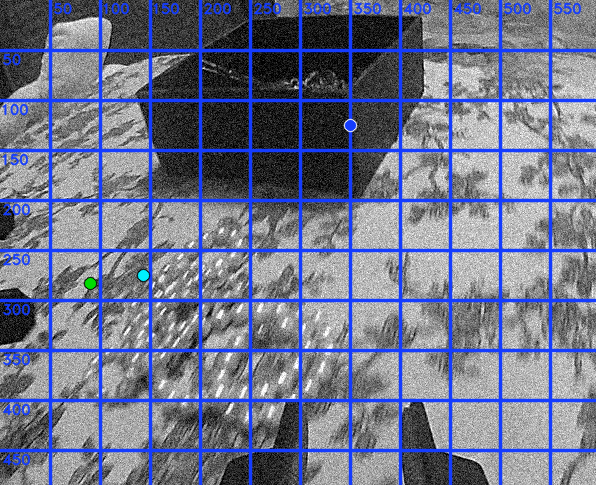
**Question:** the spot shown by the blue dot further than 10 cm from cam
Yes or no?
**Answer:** yes

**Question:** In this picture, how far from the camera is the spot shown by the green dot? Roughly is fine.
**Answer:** 23 cm.

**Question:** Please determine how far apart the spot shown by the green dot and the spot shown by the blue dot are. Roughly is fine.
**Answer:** Straight line: 15 cm.

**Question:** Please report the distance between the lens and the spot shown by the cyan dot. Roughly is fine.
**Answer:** 21 cm or so.

